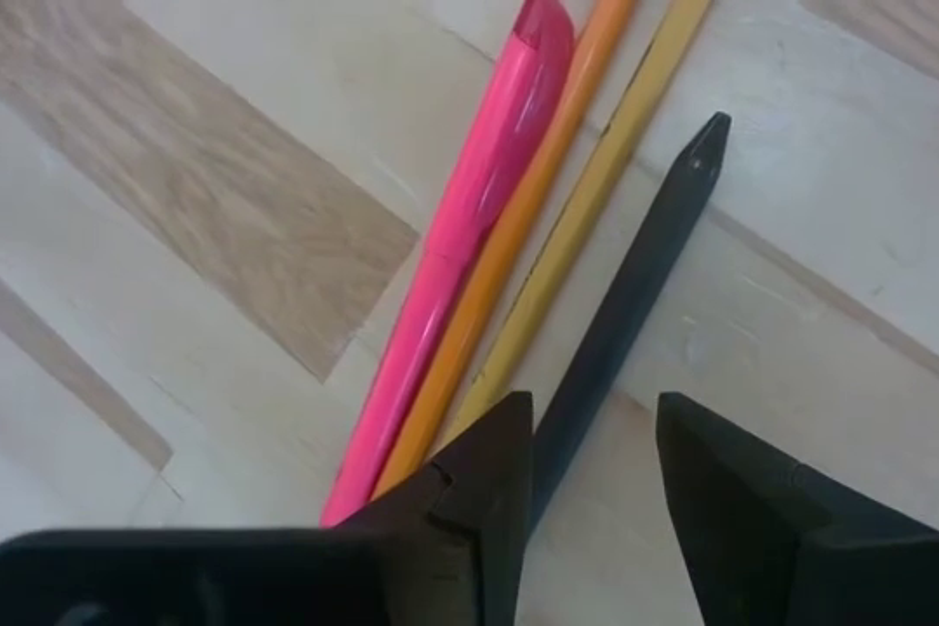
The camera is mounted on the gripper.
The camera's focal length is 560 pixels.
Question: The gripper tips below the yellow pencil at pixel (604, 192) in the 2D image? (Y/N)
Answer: Y

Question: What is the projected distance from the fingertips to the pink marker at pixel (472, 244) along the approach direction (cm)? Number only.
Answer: 3.0

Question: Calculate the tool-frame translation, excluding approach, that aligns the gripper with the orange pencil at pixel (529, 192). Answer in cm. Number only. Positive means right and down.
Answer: (-1.3, -3.7)

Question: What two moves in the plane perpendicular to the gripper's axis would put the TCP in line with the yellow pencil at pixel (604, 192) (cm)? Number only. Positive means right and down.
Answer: (0.4, -3.8)

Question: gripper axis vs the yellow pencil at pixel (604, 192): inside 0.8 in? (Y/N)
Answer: N

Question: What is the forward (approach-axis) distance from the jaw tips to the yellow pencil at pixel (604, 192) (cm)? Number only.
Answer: 3.1

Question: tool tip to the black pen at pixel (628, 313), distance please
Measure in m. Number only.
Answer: 0.025

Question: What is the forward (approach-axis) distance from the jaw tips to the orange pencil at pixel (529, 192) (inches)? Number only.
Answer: 1.3

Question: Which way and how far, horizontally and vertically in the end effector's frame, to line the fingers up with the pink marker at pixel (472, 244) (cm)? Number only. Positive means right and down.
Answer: (-2.6, -2.6)

